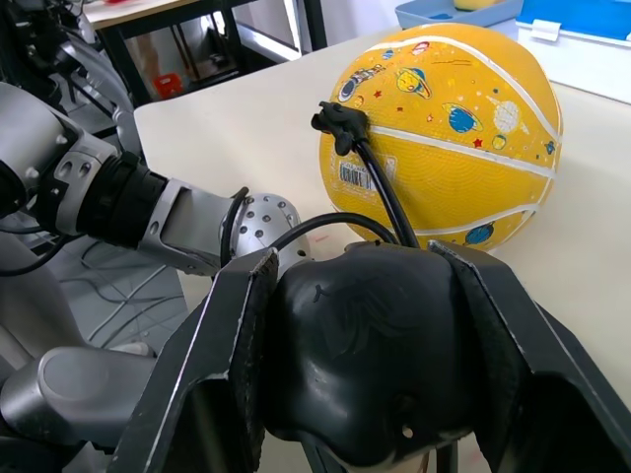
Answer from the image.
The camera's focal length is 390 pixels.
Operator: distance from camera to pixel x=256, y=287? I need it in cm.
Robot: 7.6
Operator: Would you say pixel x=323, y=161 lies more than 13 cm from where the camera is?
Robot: Yes
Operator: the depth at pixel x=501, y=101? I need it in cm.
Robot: 21.5
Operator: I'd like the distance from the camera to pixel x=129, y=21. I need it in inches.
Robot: 46.1
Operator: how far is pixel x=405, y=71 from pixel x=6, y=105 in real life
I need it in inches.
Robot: 9.4
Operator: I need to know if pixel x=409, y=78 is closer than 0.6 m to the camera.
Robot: Yes
